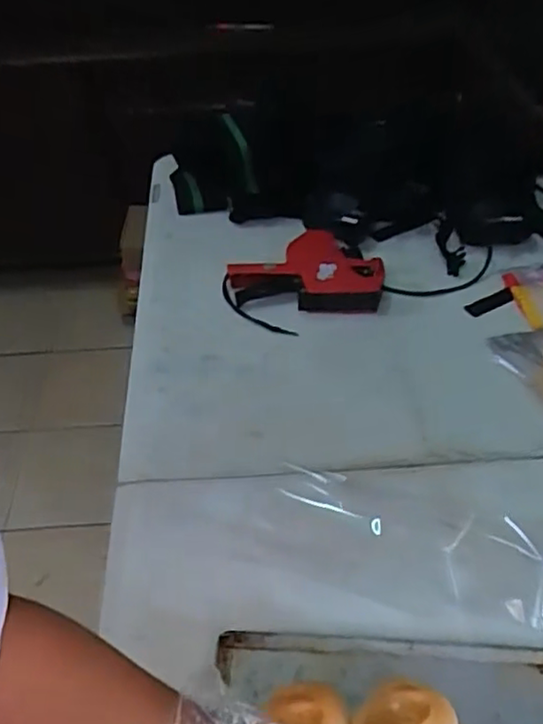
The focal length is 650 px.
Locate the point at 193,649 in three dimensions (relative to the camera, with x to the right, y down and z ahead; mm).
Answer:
(-69, 253, 569)

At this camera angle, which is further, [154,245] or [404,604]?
[154,245]

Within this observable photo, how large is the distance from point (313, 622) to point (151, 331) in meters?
0.462

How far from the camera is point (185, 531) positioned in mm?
642

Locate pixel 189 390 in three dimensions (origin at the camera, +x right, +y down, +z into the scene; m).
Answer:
(-0.100, 0.034, 0.790)

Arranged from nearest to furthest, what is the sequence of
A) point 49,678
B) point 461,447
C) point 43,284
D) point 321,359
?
point 49,678 < point 461,447 < point 321,359 < point 43,284

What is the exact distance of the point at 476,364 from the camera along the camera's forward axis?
81.2 cm

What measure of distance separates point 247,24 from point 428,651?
156.3 cm

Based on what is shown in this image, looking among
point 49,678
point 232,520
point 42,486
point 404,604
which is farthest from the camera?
point 42,486

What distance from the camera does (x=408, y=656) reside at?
0.559 meters

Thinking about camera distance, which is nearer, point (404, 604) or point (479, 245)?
point (404, 604)

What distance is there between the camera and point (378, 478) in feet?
2.234

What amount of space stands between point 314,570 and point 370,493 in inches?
4.58

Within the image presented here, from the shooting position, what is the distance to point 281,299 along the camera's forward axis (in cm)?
90.4

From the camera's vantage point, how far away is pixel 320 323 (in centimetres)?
88.2

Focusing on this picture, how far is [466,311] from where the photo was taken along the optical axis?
887 mm

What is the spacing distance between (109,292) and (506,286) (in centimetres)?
145.0

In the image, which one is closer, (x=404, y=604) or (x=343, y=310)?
(x=404, y=604)

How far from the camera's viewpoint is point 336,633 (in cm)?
56.5

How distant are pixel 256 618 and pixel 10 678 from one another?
294mm

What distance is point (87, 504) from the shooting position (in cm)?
151.2

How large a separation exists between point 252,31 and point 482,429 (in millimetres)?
1292

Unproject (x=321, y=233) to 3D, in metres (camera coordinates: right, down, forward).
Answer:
(0.073, -0.185, 0.947)
